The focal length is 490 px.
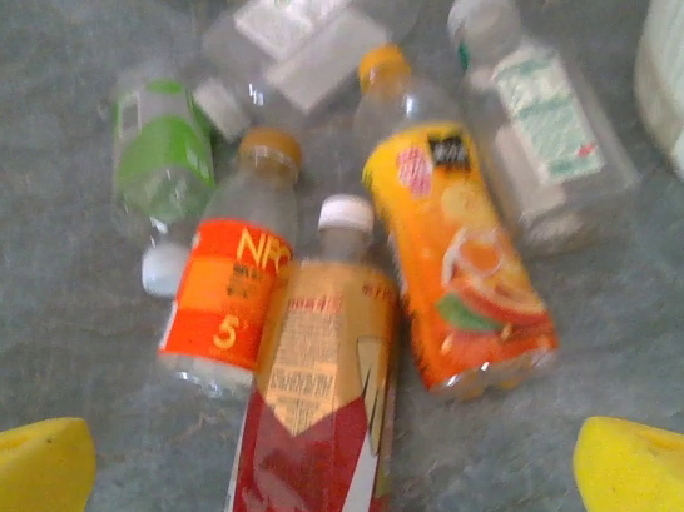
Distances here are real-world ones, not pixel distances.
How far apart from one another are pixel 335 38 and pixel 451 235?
6.37 inches

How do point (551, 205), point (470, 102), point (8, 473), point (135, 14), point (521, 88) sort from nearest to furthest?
1. point (8, 473)
2. point (551, 205)
3. point (521, 88)
4. point (470, 102)
5. point (135, 14)

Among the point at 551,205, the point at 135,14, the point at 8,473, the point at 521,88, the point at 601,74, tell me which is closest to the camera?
the point at 8,473

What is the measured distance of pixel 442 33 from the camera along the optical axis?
1.137 feet

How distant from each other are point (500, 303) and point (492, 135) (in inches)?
3.58

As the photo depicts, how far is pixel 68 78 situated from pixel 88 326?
253mm

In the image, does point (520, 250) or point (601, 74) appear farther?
point (601, 74)

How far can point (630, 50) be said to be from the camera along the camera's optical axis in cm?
30.2

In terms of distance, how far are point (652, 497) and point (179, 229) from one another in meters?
0.265

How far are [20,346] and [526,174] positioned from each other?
1.147ft

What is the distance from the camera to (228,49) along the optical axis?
0.326 meters

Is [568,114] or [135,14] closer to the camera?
[568,114]

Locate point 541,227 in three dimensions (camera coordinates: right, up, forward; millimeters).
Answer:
(96, 14, 237)

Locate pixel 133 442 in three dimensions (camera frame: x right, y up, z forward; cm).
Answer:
(-12.6, -11.2, 29.1)

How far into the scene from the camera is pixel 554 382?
24.4 cm

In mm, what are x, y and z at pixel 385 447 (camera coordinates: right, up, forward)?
(19, -86, 219)

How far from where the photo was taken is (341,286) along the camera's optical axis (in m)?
0.226

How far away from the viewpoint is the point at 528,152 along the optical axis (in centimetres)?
23.2

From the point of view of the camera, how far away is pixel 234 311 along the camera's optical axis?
0.796ft

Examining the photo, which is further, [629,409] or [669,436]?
[629,409]

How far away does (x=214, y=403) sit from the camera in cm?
28.7

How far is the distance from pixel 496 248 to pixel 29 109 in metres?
0.441

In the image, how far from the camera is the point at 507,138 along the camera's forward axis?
0.790 feet
